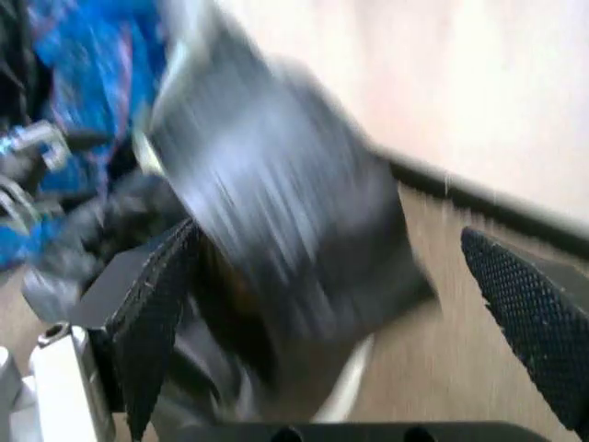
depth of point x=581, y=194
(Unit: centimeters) About 45.2cm
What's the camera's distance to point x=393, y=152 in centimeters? About 60.9cm
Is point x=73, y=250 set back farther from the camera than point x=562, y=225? No
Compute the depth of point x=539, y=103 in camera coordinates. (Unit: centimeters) About 41.4cm
